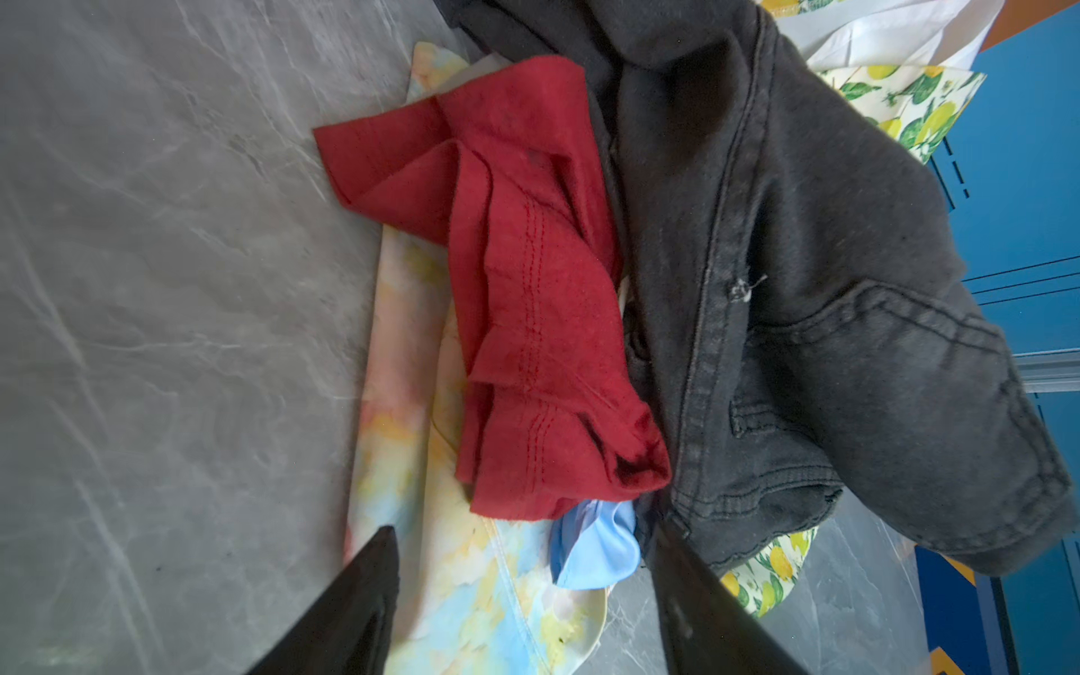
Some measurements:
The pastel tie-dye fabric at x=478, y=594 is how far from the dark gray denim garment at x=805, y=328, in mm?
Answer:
155 millimeters
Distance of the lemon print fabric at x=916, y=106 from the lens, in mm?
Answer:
247 millimeters
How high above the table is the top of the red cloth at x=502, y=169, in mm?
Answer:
82 millimeters
